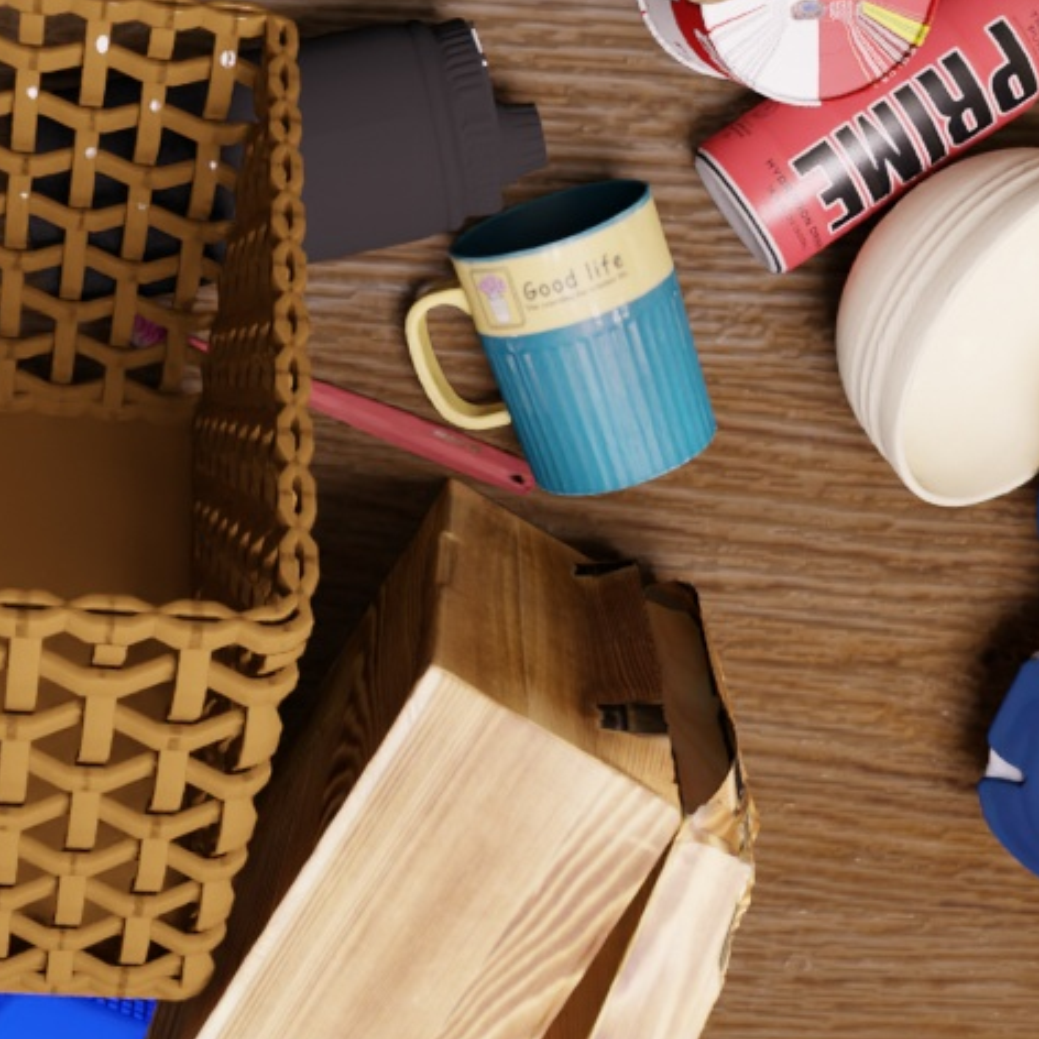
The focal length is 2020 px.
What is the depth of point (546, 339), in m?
0.779
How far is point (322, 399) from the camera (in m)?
0.840
